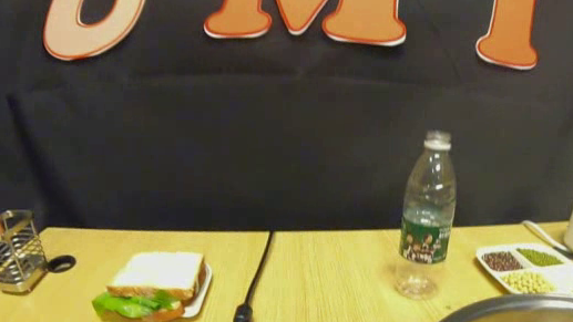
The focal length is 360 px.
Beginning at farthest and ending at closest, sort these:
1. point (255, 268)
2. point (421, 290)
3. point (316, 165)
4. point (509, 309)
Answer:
1. point (316, 165)
2. point (255, 268)
3. point (421, 290)
4. point (509, 309)

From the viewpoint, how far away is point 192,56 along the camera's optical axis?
632 millimetres

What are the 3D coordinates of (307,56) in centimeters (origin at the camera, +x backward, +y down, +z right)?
(-62.4, -21.4, 2.8)

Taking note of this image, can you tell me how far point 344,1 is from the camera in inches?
23.61

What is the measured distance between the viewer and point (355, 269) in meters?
0.497

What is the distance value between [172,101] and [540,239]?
0.758 meters

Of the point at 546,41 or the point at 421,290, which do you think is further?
the point at 546,41

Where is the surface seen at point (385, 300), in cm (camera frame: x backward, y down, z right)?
(-40.5, 20.2, 11.8)

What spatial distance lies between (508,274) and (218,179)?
0.537 meters

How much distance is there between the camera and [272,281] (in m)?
0.477

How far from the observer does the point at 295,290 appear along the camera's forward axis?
1.480 ft

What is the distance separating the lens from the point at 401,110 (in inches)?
25.19

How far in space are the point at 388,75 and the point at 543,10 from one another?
1.299 feet

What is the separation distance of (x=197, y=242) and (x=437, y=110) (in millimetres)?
530

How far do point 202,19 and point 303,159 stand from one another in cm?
37.1

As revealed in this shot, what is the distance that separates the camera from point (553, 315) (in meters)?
0.235

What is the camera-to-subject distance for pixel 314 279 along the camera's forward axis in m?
0.478

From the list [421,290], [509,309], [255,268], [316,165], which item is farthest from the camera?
[316,165]

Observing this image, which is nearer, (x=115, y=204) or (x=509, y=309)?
(x=509, y=309)

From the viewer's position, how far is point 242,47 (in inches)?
24.64

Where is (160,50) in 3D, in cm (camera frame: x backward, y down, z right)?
(-63.6, -24.3, -26.1)

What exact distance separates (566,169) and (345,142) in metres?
0.515

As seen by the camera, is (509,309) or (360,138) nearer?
(509,309)
